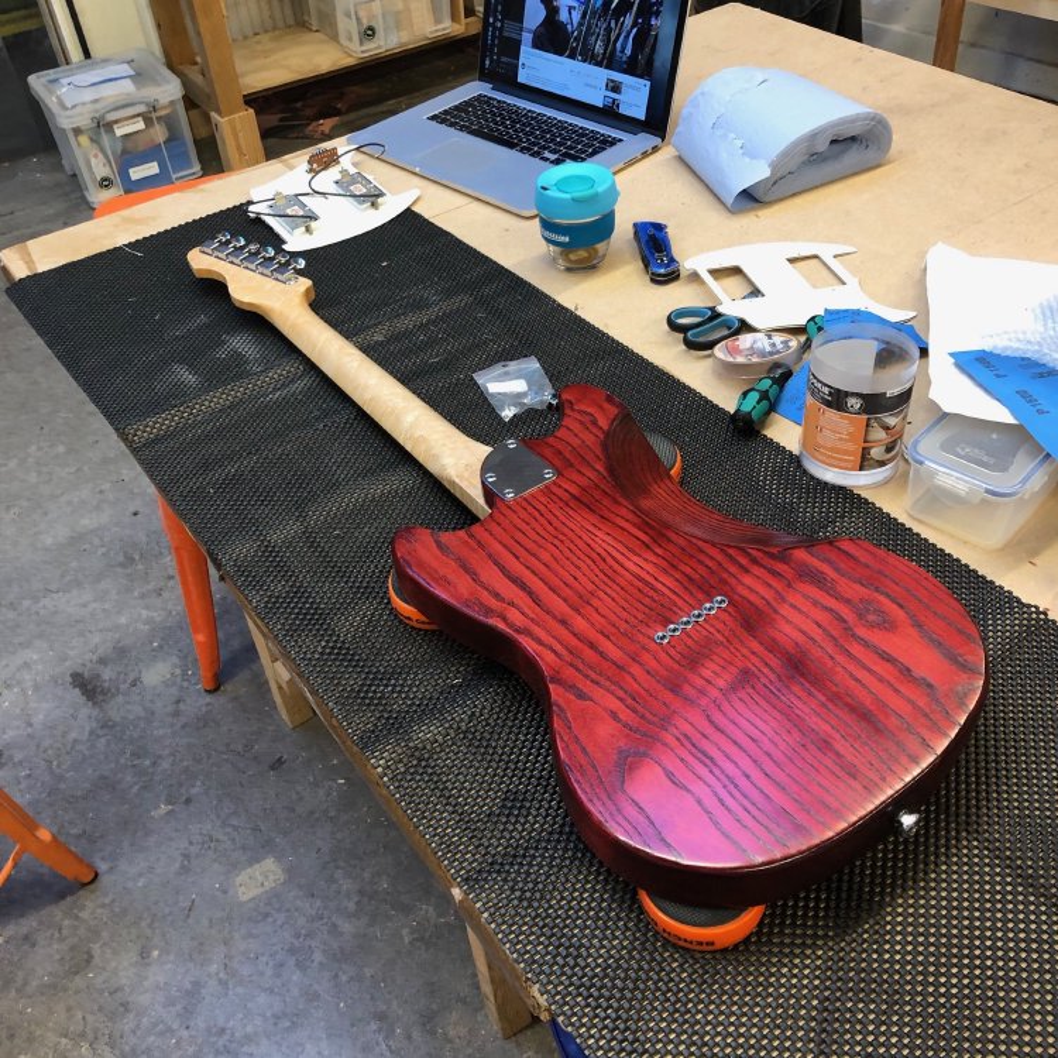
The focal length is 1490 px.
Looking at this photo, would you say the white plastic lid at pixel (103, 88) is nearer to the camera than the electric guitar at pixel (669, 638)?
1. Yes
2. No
2
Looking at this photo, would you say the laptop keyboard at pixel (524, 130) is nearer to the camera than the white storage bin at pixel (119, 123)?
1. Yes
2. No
1
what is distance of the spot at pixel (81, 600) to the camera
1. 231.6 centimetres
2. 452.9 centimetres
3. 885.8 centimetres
1
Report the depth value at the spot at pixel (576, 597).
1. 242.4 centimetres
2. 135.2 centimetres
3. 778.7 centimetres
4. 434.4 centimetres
2
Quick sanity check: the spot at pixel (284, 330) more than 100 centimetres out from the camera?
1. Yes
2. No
1
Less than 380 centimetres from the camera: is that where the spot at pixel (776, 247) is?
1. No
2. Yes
2
